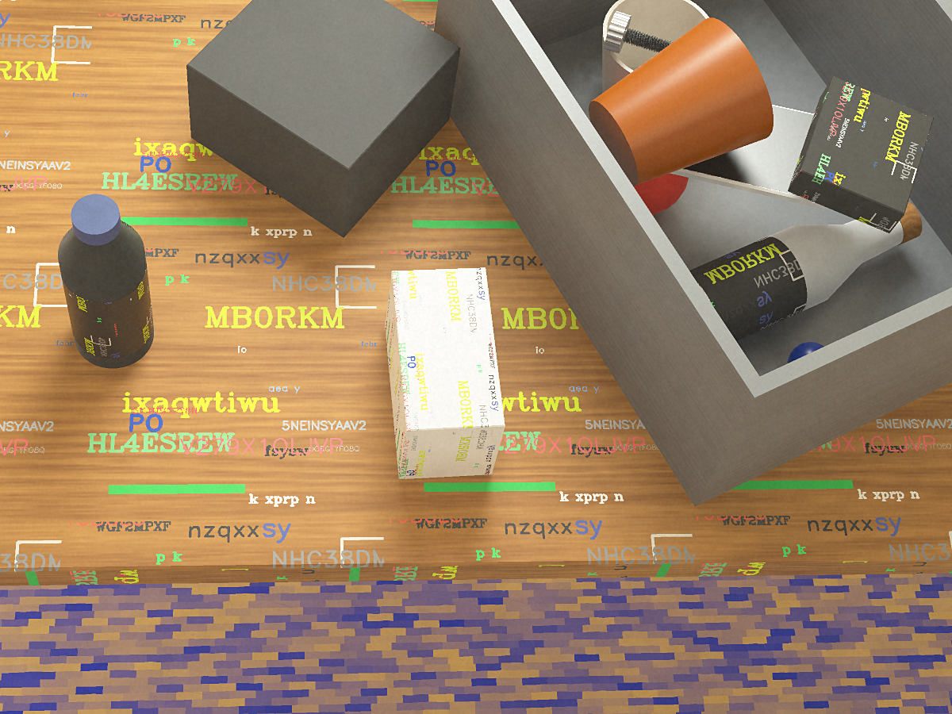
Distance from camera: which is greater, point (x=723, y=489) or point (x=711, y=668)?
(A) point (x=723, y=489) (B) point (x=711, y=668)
(B) point (x=711, y=668)
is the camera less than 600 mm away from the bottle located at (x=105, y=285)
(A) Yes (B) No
(B) No
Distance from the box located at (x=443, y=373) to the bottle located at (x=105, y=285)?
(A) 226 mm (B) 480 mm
(A) 226 mm
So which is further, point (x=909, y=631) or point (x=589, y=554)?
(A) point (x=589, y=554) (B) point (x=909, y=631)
(B) point (x=909, y=631)
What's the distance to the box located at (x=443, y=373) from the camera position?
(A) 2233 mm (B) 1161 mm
(B) 1161 mm
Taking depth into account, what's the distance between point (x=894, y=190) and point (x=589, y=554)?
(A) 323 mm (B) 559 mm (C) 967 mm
(A) 323 mm
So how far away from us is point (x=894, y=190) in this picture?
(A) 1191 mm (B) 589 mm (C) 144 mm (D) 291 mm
(A) 1191 mm
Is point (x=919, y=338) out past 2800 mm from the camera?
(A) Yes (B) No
(B) No
